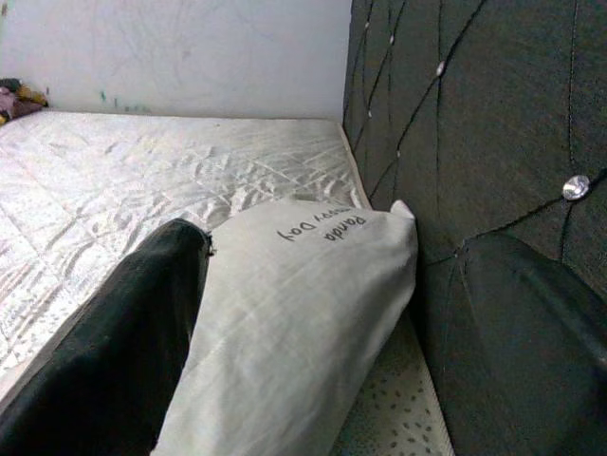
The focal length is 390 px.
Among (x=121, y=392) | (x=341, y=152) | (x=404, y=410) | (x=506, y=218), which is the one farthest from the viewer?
(x=341, y=152)

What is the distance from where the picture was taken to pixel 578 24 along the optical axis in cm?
27.2

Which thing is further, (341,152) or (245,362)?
(341,152)

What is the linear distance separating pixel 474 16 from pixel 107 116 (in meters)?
1.228

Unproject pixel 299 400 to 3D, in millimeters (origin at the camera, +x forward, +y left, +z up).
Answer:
(340, 3, -158)

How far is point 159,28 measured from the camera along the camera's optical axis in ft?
3.940

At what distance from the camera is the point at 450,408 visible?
1.467ft

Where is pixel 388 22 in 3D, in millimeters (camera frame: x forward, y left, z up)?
(747, -166, 385)

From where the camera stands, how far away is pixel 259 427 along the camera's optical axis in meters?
0.310

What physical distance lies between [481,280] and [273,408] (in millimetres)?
280

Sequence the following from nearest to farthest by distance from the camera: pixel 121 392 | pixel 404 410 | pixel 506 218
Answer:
pixel 121 392, pixel 506 218, pixel 404 410

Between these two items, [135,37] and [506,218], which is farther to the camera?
[135,37]

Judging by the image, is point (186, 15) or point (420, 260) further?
point (186, 15)

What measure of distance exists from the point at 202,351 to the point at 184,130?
3.274 ft

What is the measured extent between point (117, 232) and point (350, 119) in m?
0.713

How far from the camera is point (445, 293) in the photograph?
470mm

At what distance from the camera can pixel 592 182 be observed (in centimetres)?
25.0

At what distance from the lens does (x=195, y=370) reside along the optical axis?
1.098 feet

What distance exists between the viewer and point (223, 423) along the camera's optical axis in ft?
0.999

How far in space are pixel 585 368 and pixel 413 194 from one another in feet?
1.778

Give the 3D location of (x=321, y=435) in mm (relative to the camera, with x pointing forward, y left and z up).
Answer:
(343, -16, -191)

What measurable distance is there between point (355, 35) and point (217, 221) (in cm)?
66.9

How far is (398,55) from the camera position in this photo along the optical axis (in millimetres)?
670
